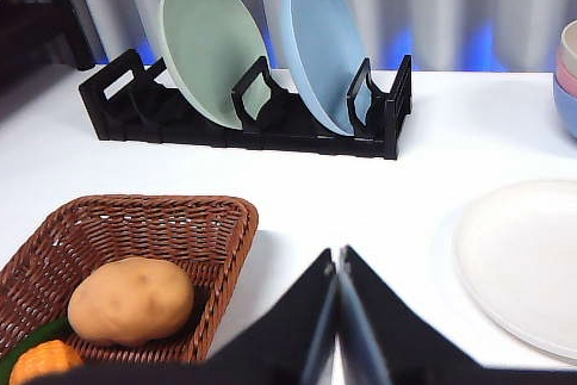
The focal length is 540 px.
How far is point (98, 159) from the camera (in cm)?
68.3
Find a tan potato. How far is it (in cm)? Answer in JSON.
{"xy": [131, 299], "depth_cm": 38.9}
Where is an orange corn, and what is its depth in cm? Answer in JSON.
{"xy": [43, 361], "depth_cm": 35.2}
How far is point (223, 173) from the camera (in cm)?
63.3
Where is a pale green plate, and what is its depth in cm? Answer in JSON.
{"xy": [204, 42], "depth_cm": 66.6}
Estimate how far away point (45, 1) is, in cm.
88.1
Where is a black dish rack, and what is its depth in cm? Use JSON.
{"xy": [246, 119], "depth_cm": 65.9}
